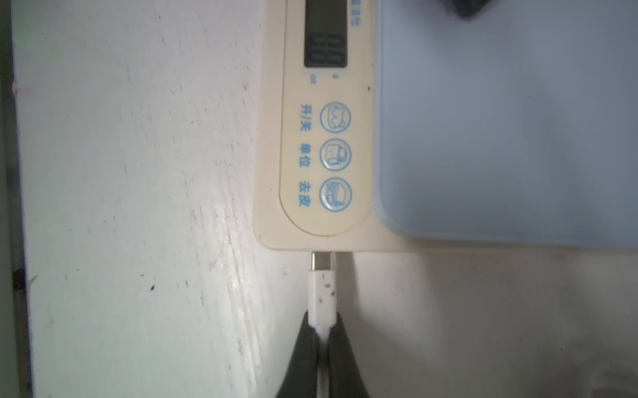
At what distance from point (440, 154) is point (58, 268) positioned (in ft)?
0.528

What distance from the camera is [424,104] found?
0.078 m

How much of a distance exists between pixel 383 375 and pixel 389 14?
12.8cm

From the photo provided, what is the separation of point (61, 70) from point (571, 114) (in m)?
0.216

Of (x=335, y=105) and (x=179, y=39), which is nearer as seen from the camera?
(x=335, y=105)

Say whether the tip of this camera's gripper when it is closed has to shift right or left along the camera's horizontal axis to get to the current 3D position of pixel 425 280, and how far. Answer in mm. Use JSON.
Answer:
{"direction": "right", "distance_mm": 42}

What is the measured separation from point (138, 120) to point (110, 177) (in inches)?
1.07

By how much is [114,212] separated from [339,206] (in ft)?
0.327

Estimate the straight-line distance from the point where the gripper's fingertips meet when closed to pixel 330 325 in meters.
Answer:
0.019

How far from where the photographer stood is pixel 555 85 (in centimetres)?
7.9

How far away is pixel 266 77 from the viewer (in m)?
0.091

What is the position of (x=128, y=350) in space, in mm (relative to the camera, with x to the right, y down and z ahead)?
(-79, 59, 92)

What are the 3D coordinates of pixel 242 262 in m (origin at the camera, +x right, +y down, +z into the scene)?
(-0.033, 0.025, 0.094)

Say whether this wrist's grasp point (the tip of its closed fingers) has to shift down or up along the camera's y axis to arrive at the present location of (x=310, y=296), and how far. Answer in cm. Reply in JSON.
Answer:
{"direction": "up", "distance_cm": 1.7}

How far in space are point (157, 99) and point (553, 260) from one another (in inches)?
7.22

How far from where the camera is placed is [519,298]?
89 mm

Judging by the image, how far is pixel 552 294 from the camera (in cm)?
8.8

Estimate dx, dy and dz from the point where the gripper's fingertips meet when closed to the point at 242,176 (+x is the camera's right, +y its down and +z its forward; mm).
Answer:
(-35, -59, 3)

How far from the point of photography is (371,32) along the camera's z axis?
0.293ft

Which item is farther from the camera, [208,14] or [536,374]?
[208,14]

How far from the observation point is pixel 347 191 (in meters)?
0.082

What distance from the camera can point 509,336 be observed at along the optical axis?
87 mm

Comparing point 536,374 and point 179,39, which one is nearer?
point 536,374

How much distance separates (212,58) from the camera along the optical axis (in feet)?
0.348

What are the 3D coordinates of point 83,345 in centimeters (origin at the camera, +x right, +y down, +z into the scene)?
(-9.8, 5.7, 9.2)
